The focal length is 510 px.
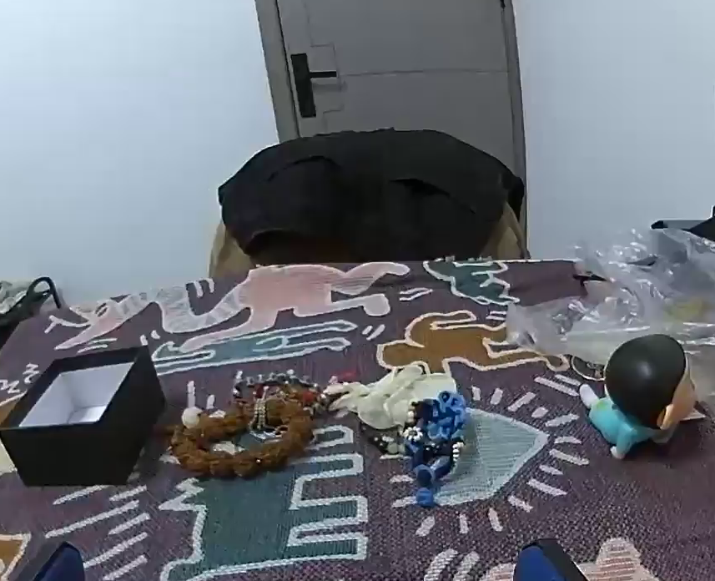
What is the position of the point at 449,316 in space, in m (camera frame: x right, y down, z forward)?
(0.098, 0.026, 0.547)

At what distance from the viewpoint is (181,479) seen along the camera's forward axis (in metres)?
0.34

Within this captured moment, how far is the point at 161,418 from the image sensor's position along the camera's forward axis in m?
0.42

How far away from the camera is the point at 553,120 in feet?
5.03

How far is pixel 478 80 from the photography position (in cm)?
173.7

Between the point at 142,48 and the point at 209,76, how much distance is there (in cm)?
27.5

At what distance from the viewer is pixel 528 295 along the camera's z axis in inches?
22.75

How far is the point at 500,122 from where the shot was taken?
70.81 inches

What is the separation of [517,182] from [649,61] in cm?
50.2

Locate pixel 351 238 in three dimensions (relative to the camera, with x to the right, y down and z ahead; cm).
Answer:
(-0.9, -8.5, 83.9)

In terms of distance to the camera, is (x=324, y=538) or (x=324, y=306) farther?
(x=324, y=306)

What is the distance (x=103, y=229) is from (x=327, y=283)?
5.015ft

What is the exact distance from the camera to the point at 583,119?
1323 millimetres

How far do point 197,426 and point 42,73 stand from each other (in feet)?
6.03

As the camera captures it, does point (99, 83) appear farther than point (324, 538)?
Yes

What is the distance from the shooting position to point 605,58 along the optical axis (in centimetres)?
112.5

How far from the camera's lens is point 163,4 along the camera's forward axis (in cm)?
153.8

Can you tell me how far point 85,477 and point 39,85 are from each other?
184.0 cm

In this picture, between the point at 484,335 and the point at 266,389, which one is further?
the point at 484,335

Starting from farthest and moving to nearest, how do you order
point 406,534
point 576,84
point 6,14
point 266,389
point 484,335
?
point 6,14 > point 576,84 > point 484,335 > point 266,389 > point 406,534

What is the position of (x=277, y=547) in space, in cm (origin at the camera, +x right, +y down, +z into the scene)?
(-4.6, 15.2, 27.7)

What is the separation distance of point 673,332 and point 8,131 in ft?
7.01

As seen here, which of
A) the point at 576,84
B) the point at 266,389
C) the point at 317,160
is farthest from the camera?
the point at 576,84
